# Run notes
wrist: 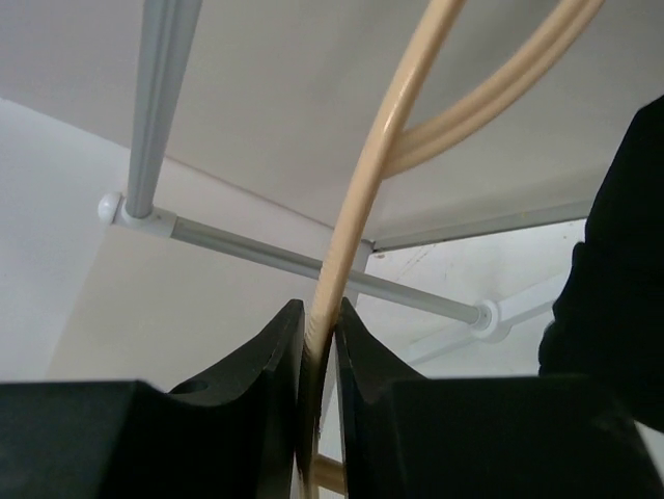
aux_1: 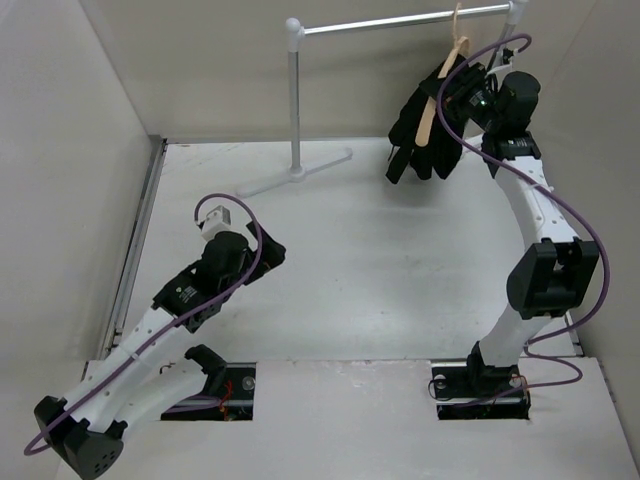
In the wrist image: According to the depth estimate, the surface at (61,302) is 76.9 cm from the camera.
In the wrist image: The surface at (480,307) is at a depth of 56.4 cm.
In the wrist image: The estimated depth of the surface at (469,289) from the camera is 64.4 cm.
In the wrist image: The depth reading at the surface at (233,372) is 8.1 cm.
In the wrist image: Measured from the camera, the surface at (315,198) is 84.2 cm away.
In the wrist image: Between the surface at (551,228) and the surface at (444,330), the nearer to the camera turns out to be the surface at (551,228).
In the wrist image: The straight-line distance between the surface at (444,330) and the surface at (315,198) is 37.1 cm.
